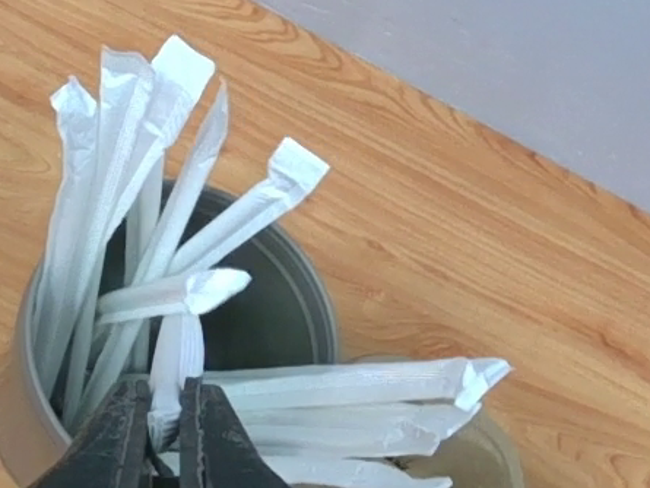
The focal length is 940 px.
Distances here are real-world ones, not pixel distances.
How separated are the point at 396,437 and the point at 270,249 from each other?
0.08 metres

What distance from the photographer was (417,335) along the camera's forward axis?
0.51 meters

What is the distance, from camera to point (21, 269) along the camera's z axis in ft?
1.43

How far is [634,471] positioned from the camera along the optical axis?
535 mm

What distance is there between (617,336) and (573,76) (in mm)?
149

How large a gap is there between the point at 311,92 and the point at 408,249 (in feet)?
0.33

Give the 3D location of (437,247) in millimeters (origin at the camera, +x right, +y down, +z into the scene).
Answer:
(58, 3, 530)

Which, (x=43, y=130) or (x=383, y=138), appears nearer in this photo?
(x=43, y=130)

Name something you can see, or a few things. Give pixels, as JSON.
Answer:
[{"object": "grey cup", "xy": [28, 396]}]

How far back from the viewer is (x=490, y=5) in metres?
0.48

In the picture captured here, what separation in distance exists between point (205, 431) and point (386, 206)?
0.42 meters

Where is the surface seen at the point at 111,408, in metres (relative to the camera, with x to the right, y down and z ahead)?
(-0.029, 0.022, 0.123)

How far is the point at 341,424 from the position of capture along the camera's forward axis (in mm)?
256

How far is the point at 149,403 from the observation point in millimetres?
130

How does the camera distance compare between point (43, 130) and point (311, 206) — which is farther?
point (311, 206)

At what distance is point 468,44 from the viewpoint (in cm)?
51.5

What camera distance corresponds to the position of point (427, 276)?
0.52 meters
